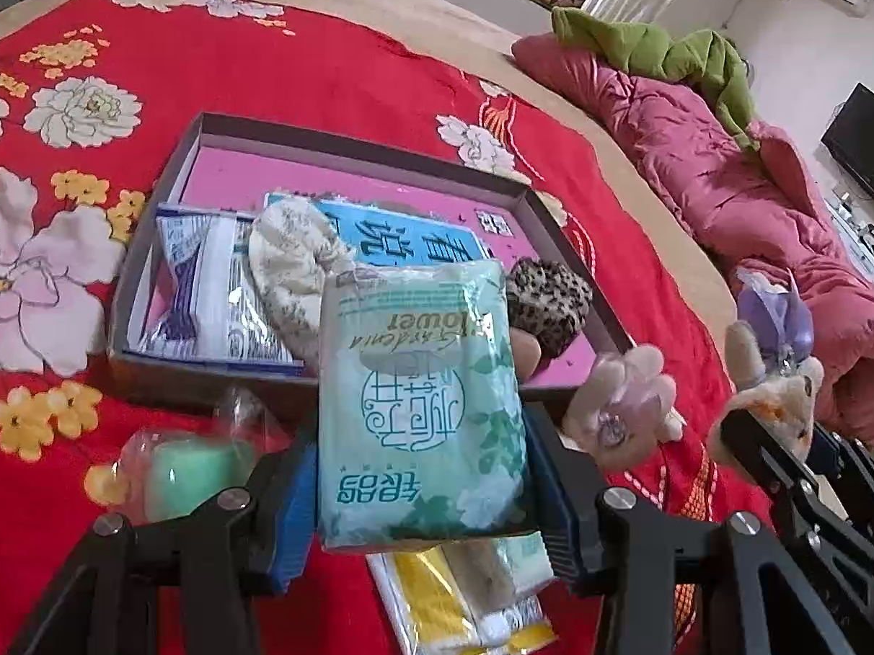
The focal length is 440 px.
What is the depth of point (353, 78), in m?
0.469
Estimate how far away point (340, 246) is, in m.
0.223
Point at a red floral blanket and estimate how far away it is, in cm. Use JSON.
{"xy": [326, 83], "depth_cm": 43.2}
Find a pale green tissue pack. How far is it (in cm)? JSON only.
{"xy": [423, 408], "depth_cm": 10.0}
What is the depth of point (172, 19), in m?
0.397
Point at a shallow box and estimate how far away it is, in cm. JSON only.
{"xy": [362, 148], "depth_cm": 33.7}
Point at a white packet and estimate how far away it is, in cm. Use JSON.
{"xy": [210, 292], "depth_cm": 16.8}
